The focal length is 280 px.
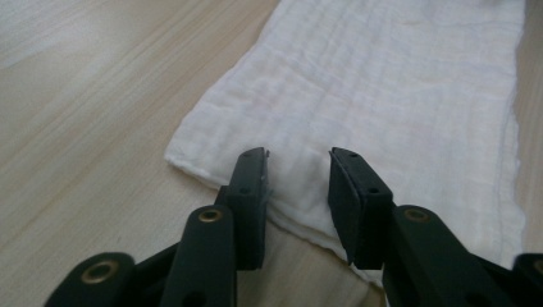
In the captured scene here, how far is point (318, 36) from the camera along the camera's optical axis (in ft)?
0.510

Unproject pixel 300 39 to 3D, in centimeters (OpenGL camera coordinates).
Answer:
(1.6, 6.3, -15.2)

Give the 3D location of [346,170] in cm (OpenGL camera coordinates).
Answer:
(2.2, -0.5, -8.4)

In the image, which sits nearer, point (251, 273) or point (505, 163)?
point (251, 273)

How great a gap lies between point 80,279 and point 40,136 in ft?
0.319

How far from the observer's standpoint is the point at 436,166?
12.6 cm

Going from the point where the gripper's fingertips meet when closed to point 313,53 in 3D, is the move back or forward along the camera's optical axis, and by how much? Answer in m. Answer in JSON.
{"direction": "forward", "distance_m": 0.036}

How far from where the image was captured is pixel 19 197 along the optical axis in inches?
4.22

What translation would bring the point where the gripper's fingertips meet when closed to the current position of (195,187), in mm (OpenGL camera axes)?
(-41, -7, -2)

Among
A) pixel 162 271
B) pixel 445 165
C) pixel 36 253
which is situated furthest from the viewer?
pixel 445 165

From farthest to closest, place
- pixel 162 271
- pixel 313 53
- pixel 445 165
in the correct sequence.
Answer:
pixel 313 53, pixel 445 165, pixel 162 271

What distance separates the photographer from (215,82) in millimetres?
138

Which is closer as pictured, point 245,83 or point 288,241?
point 288,241

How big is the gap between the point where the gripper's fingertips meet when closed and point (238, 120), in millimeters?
32

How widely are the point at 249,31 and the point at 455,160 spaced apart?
127mm

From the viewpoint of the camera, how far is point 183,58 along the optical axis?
0.477 feet

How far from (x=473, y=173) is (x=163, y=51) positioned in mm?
164

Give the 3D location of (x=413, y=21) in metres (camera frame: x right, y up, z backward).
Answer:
(0.088, 0.083, -0.173)

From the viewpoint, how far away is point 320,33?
157 millimetres

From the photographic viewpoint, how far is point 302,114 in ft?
0.431

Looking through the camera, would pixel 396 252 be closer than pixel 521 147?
Yes

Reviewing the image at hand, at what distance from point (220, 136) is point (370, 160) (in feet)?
0.201

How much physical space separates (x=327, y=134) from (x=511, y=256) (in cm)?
7.6

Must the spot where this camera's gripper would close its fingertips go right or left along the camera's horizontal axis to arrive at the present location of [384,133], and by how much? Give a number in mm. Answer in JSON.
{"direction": "right", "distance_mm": 41}

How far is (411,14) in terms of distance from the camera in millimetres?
175

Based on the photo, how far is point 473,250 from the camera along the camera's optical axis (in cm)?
9.3

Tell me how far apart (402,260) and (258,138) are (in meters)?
0.064
